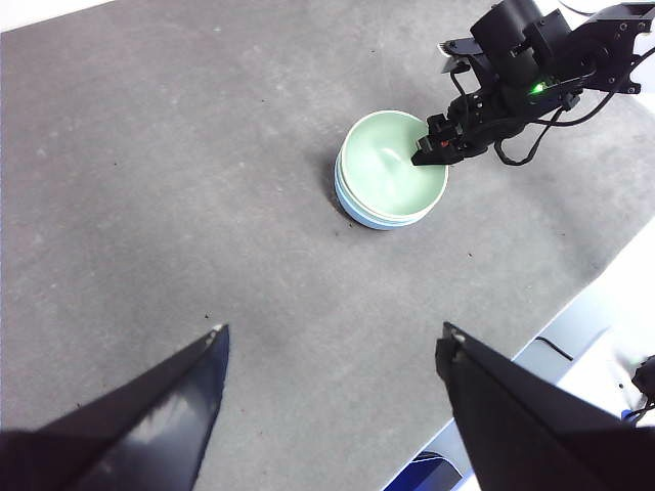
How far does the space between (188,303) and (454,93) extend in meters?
0.563

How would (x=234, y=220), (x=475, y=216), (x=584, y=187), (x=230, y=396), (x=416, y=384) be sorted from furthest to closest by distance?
(x=584, y=187)
(x=475, y=216)
(x=234, y=220)
(x=416, y=384)
(x=230, y=396)

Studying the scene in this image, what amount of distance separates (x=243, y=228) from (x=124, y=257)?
5.57 inches

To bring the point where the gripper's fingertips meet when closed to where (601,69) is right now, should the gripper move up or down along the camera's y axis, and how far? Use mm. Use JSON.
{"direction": "up", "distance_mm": 186}

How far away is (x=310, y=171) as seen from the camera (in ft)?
2.154

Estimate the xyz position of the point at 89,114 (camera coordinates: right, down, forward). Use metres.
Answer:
(-0.334, -0.180, 0.636)

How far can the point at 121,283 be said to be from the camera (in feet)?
1.735

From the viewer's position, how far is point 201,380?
10.7cm

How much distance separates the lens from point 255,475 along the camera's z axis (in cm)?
46.0

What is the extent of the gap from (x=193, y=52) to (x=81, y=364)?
1.624 ft

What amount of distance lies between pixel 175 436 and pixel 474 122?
504 millimetres

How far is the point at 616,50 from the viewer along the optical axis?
1.320ft

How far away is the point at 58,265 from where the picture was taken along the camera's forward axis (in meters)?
0.527

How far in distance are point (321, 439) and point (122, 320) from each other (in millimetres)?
250

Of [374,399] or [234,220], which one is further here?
[234,220]

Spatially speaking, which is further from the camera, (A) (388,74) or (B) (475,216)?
(A) (388,74)

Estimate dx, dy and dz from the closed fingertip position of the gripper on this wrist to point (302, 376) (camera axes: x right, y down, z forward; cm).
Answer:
(-3.6, 11.8, 38.2)

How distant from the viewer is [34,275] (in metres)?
0.517

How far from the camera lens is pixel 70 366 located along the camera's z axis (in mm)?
478

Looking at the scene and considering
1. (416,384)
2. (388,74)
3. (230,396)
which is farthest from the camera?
(388,74)

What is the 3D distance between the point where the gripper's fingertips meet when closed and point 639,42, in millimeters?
415

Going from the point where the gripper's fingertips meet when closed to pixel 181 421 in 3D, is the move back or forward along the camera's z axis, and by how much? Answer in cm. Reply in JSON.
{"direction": "back", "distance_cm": 3.4}

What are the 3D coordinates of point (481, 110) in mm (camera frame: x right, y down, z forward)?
(161, -149, 513)

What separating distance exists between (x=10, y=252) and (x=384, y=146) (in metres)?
0.468

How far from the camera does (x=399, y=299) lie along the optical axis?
0.584m

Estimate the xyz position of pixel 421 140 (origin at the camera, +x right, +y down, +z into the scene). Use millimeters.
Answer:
(111, -136, 598)
